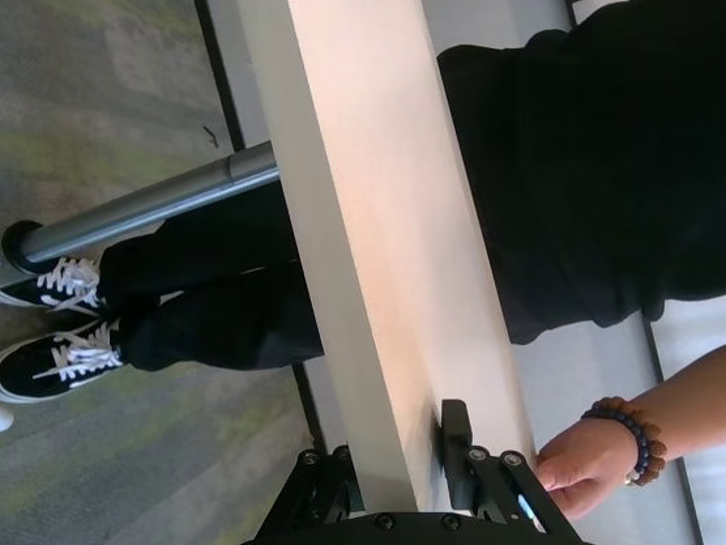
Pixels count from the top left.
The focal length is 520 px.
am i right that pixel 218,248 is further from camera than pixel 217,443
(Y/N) N
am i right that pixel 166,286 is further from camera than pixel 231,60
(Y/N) N
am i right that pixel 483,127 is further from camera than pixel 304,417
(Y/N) N
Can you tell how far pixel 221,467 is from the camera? Around 4.0 ft.
